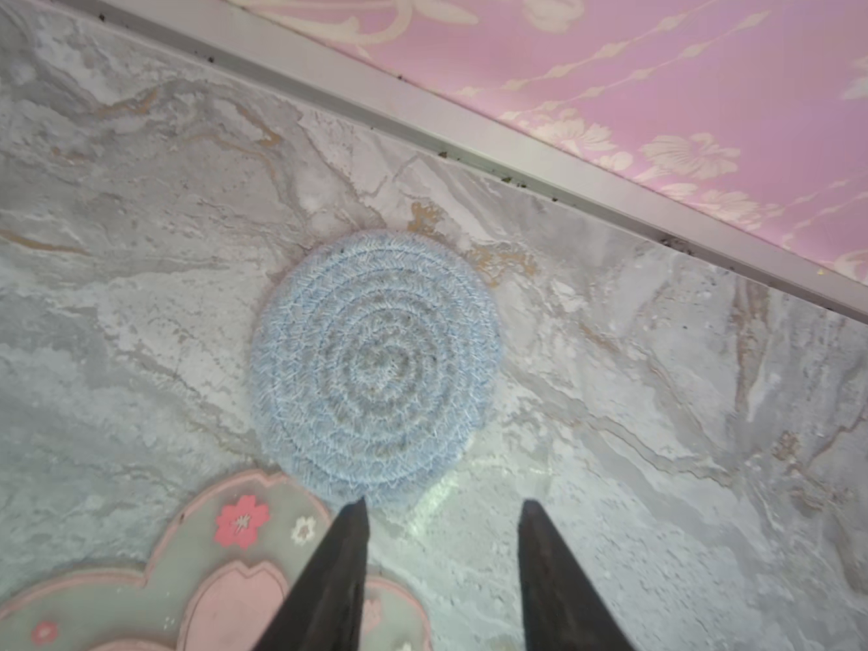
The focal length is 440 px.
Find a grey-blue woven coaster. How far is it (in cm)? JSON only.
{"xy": [377, 365], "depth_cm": 18.1}
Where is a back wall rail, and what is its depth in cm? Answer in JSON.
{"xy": [433, 114], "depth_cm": 22.5}
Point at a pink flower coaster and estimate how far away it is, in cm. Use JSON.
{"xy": [229, 582], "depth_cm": 16.0}
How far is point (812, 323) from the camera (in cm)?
29.1
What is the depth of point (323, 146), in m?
0.19
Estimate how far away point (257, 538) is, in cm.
16.5
